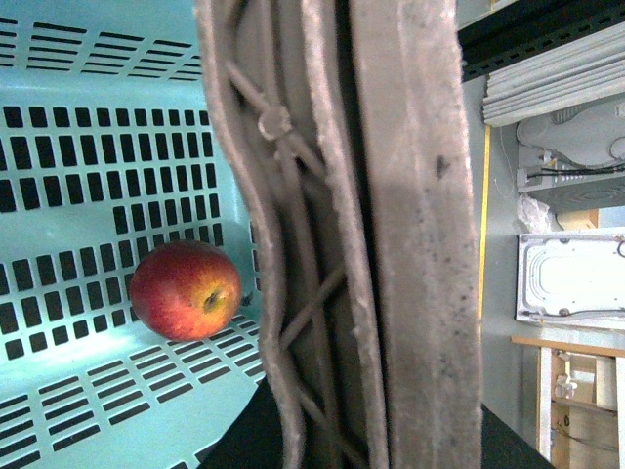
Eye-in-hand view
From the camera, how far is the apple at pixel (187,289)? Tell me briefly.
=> The distance between the lens and the apple at pixel (187,289) is 24.9 cm.
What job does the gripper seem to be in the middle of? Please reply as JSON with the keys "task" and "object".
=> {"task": "picking up or placing an item in a crate", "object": "red fruit"}
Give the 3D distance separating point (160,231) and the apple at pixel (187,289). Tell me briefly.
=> A straight line from point (160,231) to the apple at pixel (187,289) would be 8.1 cm long.
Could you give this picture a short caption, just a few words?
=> Gripper over a fruit in a crate
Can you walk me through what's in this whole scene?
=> A grey-brown gripper finger with raised ridges runs down the middle of the view, blocking much of what lies behind it. On the left, a round red fruit sits in a pale blue-green plastic crate with rows of slots. On the right there is a grey floor with a yellow line, along with white containers and a wooden frame.
